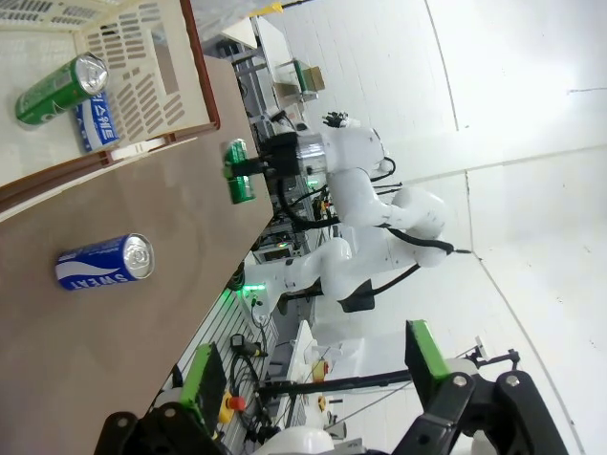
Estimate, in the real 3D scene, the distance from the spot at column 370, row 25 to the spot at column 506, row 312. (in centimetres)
~370.7 centimetres
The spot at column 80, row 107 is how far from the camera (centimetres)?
~39.5 centimetres
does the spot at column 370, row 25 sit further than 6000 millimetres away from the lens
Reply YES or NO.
NO
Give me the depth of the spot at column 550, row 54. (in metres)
~3.222 metres
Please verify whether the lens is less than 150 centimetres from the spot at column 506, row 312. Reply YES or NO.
NO
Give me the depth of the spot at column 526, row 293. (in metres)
~3.262 metres
